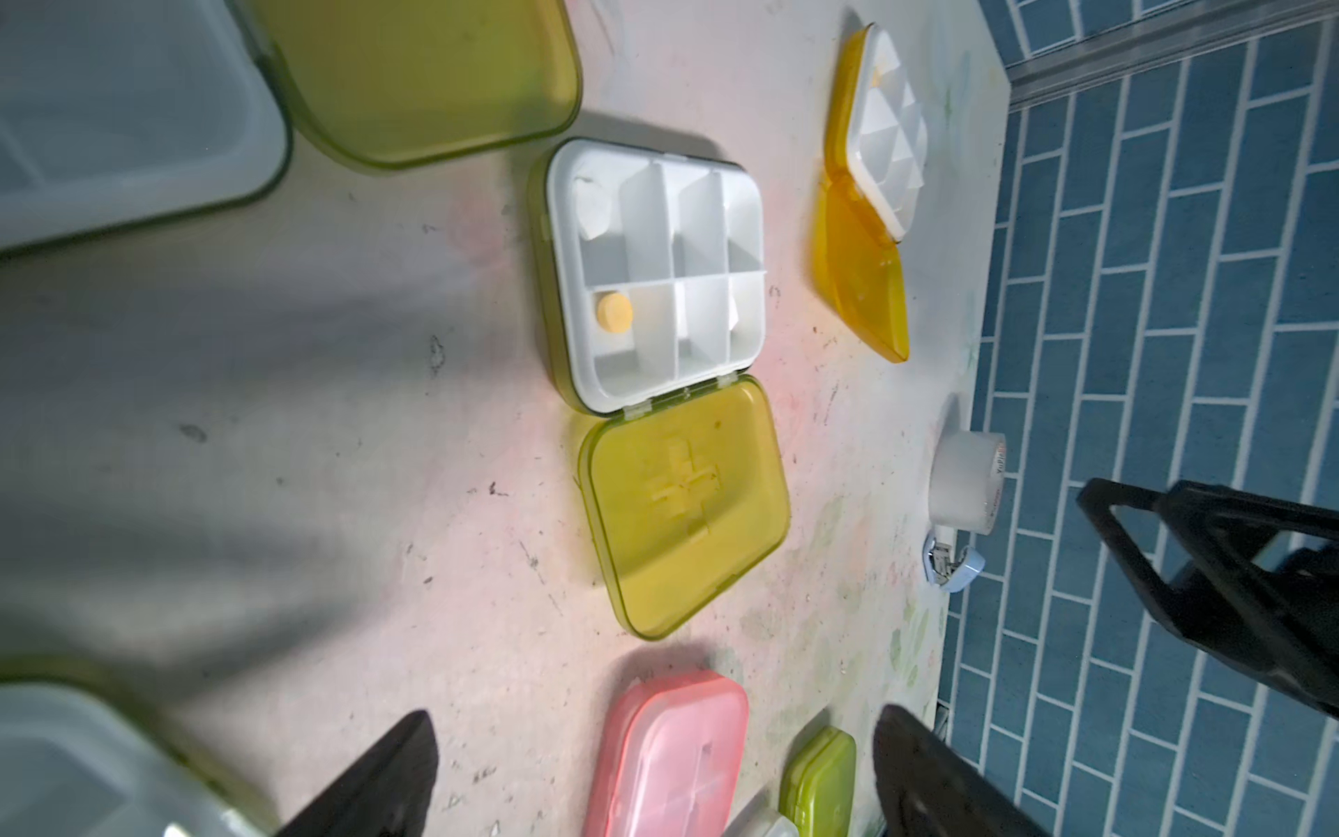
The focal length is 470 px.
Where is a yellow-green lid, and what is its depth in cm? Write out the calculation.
Position in the image: (411, 82)
Edges: (280, 84), (580, 84)
Apparent span = 580 - 280 = 300 px
Physical span ≈ 7.1 cm
Depth = focal length * physical span / apparent span = 470 * 7.1 / 300 = 11.1 cm
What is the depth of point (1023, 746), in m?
0.595
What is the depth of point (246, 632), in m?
0.096
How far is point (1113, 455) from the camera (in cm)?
51.4
